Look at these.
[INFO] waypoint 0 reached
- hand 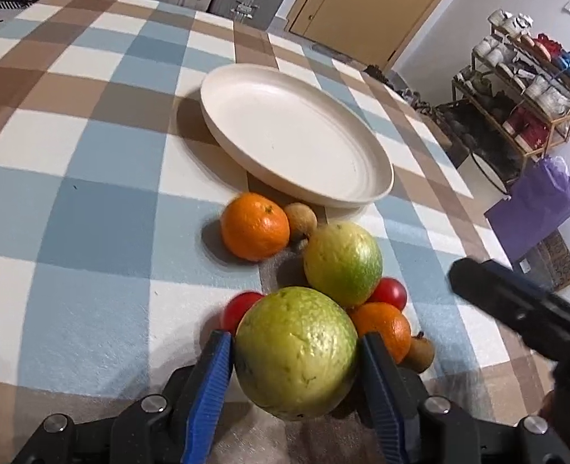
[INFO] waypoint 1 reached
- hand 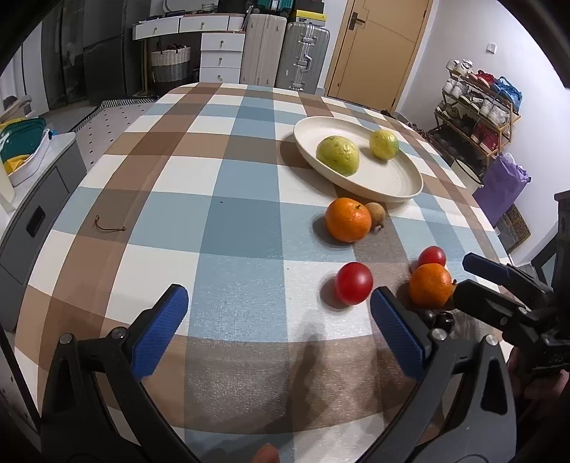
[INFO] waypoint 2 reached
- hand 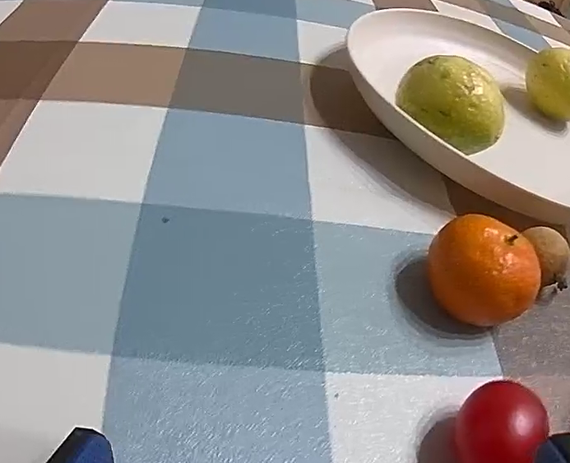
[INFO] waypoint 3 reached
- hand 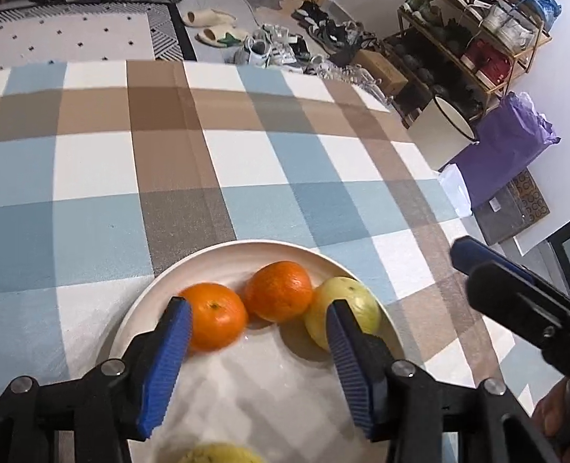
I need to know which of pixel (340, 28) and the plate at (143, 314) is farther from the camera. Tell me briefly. Pixel (340, 28), I'd say.
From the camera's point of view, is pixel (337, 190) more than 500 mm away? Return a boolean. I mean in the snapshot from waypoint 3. false
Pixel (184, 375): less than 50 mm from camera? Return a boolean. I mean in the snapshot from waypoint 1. false
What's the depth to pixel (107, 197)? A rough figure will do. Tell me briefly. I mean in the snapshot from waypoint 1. It's roughly 172 mm from the lens.
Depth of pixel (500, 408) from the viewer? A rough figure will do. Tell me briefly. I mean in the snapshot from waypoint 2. That's 122 mm.
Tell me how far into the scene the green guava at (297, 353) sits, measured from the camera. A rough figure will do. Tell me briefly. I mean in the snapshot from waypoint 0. Approximately 102 mm.
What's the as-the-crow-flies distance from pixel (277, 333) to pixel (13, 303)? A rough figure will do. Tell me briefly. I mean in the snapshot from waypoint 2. 87 mm or so.
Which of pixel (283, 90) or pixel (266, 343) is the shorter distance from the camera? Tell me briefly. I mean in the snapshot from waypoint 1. Pixel (266, 343) is nearer the lens.
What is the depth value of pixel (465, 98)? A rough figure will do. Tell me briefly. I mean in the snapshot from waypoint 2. Maybe 199 mm.
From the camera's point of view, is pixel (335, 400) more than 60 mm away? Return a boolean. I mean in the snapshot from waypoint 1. true
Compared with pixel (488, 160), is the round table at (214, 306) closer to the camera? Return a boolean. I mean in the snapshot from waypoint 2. true
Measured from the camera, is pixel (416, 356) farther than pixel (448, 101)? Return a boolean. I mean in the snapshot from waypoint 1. false
